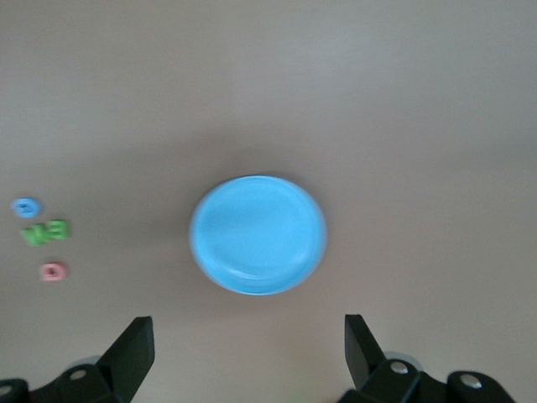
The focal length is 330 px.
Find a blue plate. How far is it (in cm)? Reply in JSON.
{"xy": [258, 230], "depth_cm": 51.4}
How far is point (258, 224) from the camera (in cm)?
51.1
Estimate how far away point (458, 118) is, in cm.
46.8
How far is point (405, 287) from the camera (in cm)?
55.3
